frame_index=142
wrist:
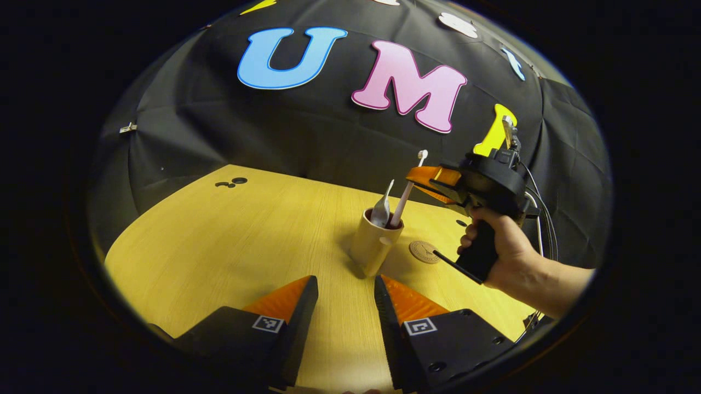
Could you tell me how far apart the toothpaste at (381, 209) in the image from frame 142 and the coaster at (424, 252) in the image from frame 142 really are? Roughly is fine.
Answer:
0.20 metres
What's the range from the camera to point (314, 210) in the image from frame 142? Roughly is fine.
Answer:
0.43 metres
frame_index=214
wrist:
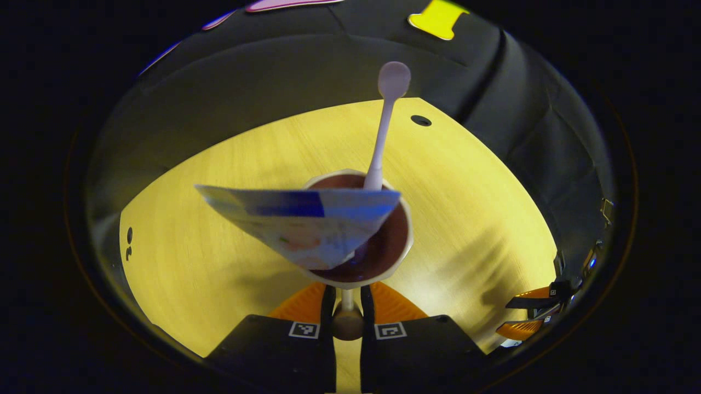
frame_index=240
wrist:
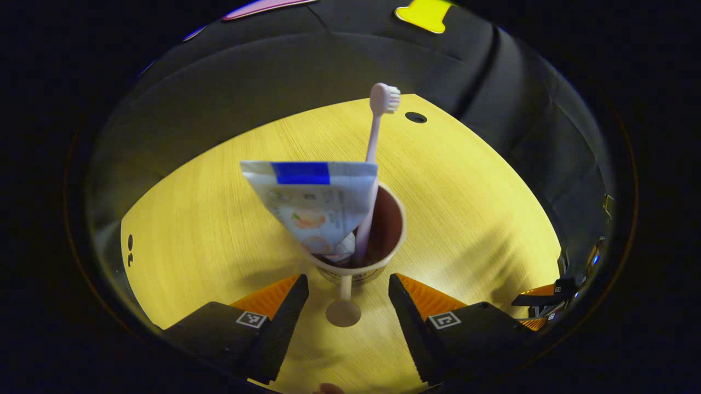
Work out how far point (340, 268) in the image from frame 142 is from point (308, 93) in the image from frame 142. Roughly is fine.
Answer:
0.52 metres
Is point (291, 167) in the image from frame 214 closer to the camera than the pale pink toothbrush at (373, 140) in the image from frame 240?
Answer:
no
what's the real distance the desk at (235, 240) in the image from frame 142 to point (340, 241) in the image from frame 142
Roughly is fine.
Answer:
0.21 metres
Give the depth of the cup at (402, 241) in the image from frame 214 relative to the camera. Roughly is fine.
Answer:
0.09 metres
